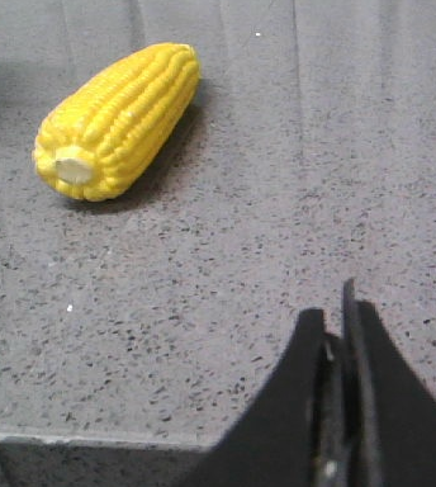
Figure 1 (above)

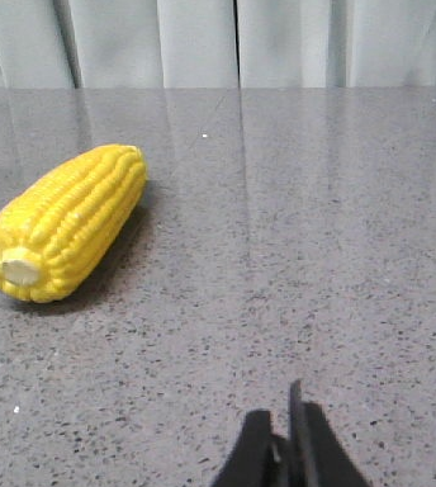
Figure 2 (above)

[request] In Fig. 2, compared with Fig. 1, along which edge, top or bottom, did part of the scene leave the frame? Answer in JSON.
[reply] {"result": "bottom"}
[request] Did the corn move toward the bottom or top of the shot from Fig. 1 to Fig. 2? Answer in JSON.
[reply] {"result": "bottom"}
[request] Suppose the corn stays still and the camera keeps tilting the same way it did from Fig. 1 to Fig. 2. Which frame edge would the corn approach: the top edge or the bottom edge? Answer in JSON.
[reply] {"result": "the bottom edge"}
